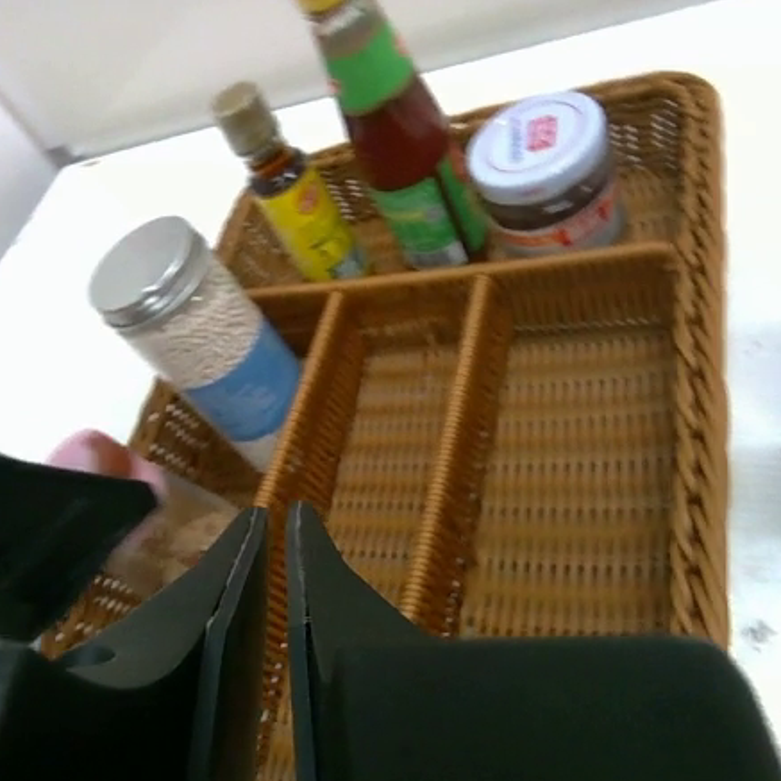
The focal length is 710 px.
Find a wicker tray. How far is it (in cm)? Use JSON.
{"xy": [506, 435], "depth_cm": 35.2}
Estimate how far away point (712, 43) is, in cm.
44.8
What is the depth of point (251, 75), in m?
0.688
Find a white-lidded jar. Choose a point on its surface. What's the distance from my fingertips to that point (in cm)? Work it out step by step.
Where the fingertips would meet: at (277, 519), depth ≈ 14.9 cm
White-lidded jar: at (161, 288), depth ≈ 29.8 cm
Forward = object depth - fingertip depth = 29.8 - 14.9 = 14.9 cm
Right of the fingertips ≈ -5.4 cm
Down from the fingertips ≈ -7.8 cm
Distance = √(forward² + right² + down²) = √(14.9² + (-5.4)² + (-7.8)²) = 17.7 cm
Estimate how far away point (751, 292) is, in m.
0.343
